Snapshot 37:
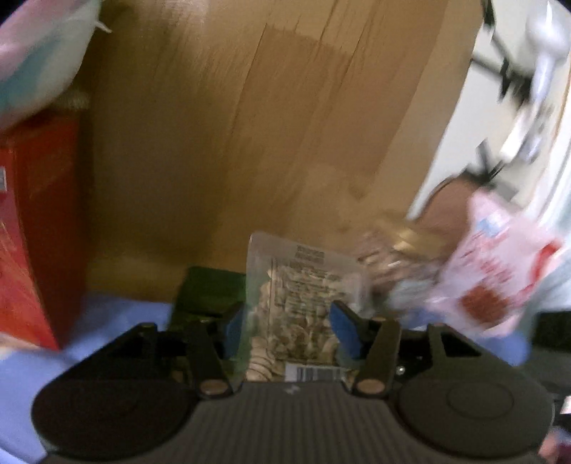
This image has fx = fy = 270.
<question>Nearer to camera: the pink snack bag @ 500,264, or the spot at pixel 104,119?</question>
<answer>Measured from the camera, the closer of the pink snack bag @ 500,264 and the spot at pixel 104,119 is the spot at pixel 104,119.</answer>
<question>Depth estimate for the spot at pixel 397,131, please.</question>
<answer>The spot at pixel 397,131 appears at a camera distance of 27.6 centimetres.</answer>
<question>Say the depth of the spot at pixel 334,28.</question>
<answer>Relative to the camera, the spot at pixel 334,28 sits at a depth of 18.9 centimetres.</answer>
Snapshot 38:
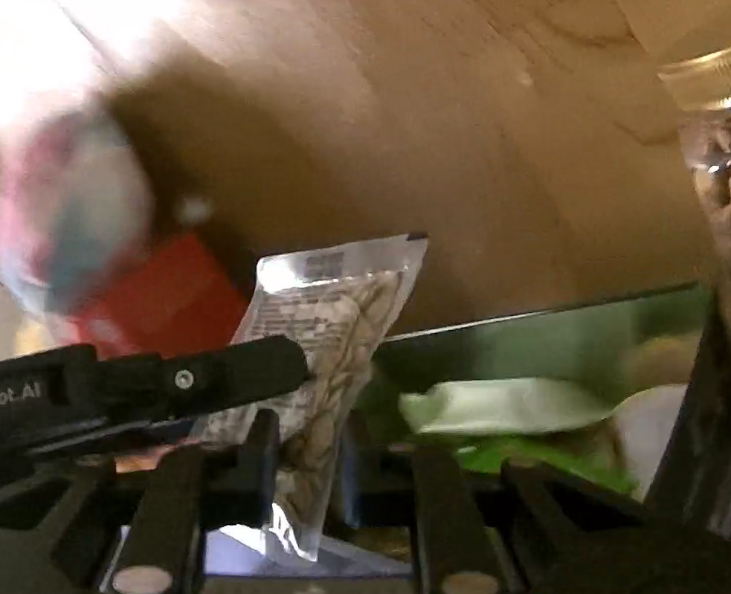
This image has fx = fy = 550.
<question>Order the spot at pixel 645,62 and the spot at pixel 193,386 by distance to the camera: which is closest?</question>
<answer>Weighing the spot at pixel 645,62 against the spot at pixel 193,386 for camera distance, the nearer is the spot at pixel 193,386.</answer>
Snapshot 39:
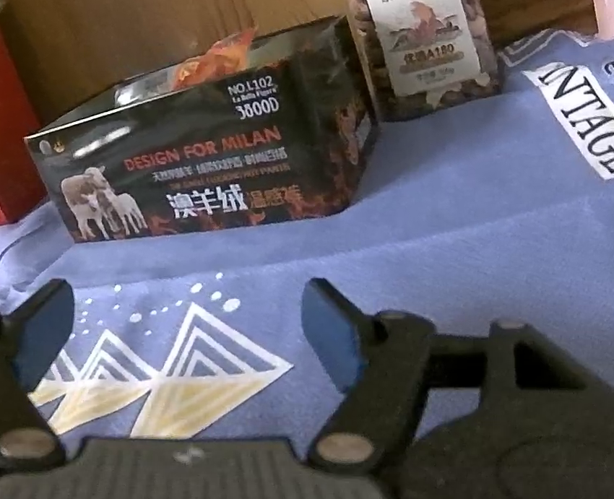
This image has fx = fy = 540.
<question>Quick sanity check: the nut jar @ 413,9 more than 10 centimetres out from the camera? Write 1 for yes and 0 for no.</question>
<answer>1</answer>
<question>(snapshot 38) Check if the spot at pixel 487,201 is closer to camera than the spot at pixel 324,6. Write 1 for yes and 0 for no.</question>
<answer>0</answer>
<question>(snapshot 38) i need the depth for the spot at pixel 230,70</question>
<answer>The range from the camera to the spot at pixel 230,70 is 32.8 centimetres.</answer>
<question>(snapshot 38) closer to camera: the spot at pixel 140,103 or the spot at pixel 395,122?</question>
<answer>Looking at the spot at pixel 140,103 and the spot at pixel 395,122, what sits nearer the lens is the spot at pixel 395,122.</answer>
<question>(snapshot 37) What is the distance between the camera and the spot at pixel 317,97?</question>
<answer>The photo places the spot at pixel 317,97 at a depth of 23.3 centimetres.</answer>
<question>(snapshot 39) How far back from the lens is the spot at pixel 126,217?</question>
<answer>The spot at pixel 126,217 appears at a camera distance of 32.5 centimetres.</answer>
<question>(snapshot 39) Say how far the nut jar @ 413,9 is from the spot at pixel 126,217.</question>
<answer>The Euclidean distance from the nut jar @ 413,9 to the spot at pixel 126,217 measures 23.2 centimetres.</answer>
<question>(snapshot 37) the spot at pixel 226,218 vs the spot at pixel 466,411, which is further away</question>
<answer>When the spot at pixel 226,218 and the spot at pixel 466,411 are compared by camera distance, the farther is the spot at pixel 226,218.</answer>
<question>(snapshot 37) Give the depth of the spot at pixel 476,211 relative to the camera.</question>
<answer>The camera is separated from the spot at pixel 476,211 by 34.6 centimetres.</answer>
